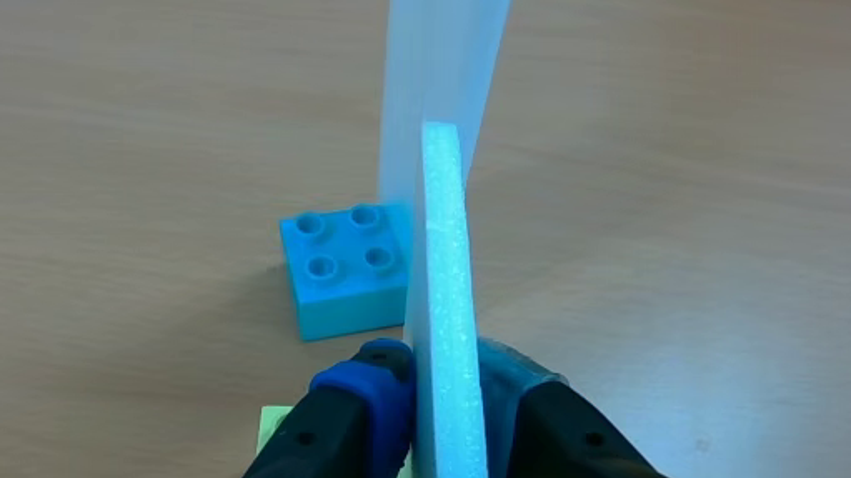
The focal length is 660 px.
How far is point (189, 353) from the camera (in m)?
0.18
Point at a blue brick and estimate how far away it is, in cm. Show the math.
Pixel: (345, 258)
Edge pixels: (336, 211), (357, 331)
Size in the image = sqrt((357 - 336)^2 + (331 - 211)^2) = 122 px
True size: about 3.4 cm
Distance from the camera = focal length * true size / size in the image = 660 * 3.4 / 122 = 18.4 cm
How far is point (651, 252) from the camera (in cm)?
21.7
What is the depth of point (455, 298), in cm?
12.7
